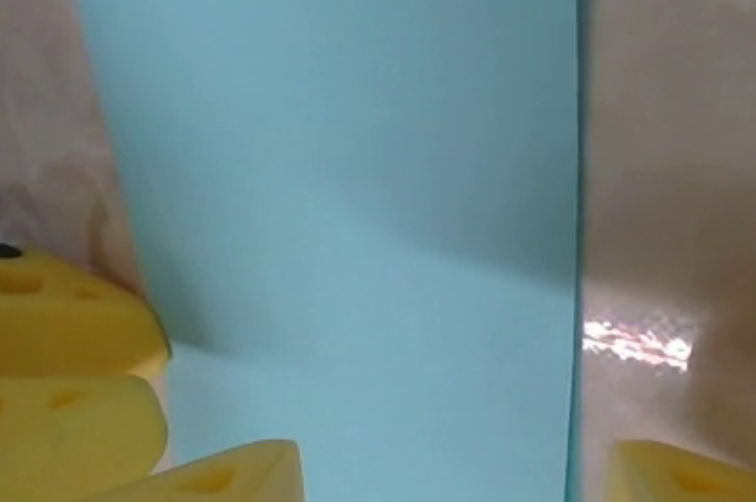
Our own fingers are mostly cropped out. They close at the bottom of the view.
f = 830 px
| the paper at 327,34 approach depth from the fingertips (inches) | 1.7 |
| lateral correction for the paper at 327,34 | left |
